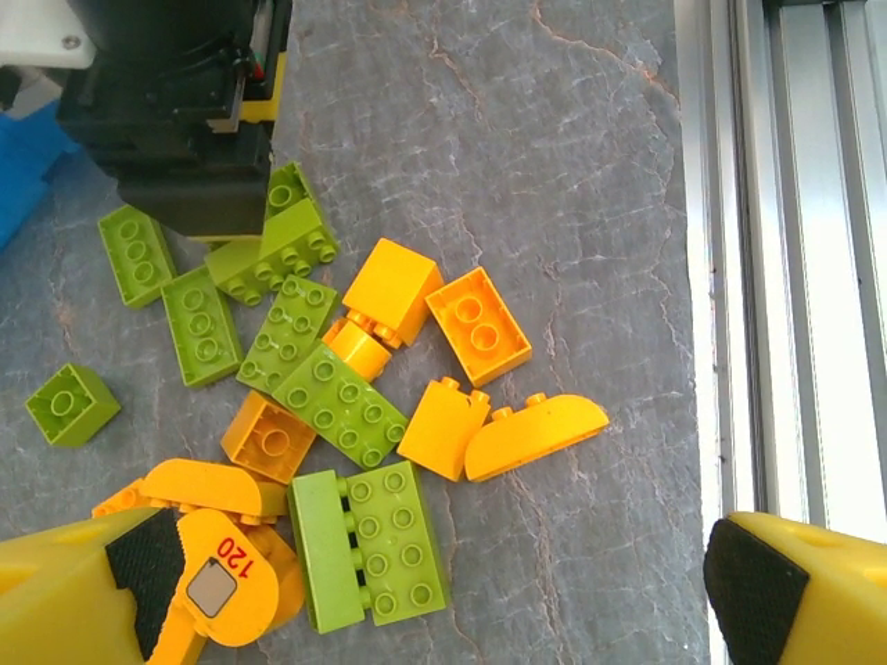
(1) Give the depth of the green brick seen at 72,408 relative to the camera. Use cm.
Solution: ~28.3 centimetres
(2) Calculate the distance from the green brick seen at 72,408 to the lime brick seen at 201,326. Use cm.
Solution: ~7.7 centimetres
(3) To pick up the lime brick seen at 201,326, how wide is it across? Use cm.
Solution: ~3.4 centimetres
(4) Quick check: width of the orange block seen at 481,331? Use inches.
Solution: ~1.2 inches
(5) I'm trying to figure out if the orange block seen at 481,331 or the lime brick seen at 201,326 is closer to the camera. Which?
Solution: the orange block
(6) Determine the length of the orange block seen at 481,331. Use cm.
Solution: ~4.9 centimetres
